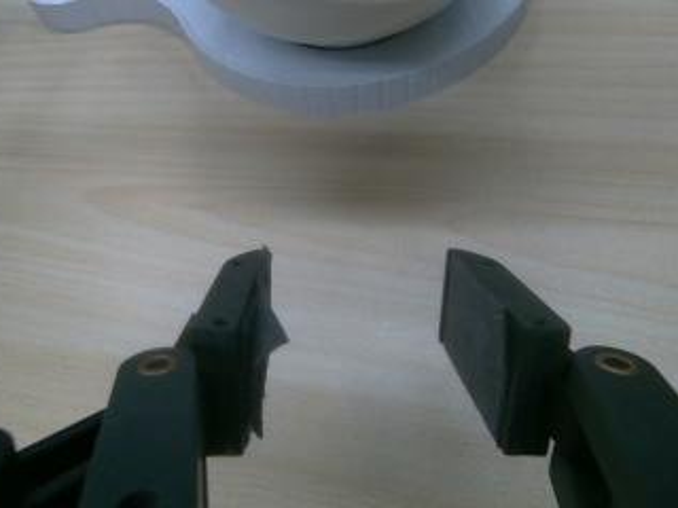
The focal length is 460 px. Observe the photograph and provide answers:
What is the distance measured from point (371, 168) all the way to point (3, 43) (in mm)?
215

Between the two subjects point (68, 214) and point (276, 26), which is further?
point (68, 214)

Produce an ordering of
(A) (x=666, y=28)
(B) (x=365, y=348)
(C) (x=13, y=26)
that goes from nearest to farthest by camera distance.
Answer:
(B) (x=365, y=348) → (A) (x=666, y=28) → (C) (x=13, y=26)

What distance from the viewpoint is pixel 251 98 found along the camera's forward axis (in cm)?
19.6

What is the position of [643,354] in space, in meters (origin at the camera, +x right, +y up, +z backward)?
(0.088, -0.029, -0.138)

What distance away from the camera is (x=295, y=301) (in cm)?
15.6

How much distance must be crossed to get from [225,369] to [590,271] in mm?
126

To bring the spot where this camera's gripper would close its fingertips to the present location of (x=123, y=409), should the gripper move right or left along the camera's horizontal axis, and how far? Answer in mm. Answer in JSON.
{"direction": "left", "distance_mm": 31}

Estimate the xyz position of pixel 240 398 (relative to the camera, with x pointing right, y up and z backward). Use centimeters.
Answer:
(-1.6, -2.3, -7.3)

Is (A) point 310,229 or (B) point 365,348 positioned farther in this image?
(A) point 310,229

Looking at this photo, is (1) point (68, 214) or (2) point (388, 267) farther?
(1) point (68, 214)

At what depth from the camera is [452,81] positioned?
0.187 m

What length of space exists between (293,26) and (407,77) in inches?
1.95

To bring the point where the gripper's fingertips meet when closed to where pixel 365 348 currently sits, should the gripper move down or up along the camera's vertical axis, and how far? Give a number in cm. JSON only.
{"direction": "down", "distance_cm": 2.3}

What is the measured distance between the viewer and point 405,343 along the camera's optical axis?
0.146 m

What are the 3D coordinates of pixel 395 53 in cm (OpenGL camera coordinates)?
(2.2, 7.9, -18.3)

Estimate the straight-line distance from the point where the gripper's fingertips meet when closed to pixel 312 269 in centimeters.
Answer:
4.9

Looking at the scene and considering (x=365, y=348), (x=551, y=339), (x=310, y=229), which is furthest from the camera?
(x=310, y=229)

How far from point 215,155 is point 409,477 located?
0.451ft

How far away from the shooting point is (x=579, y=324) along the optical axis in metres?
0.144

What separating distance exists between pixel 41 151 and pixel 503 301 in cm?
20.7

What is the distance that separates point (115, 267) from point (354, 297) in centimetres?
9.1

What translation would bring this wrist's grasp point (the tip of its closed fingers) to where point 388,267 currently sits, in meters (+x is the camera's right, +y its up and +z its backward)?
(0.014, 0.002, -0.045)

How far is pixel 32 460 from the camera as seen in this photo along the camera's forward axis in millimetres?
58

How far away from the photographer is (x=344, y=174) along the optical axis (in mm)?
176

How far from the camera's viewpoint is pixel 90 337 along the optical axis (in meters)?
0.158

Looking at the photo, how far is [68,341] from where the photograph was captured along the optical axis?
0.158 meters
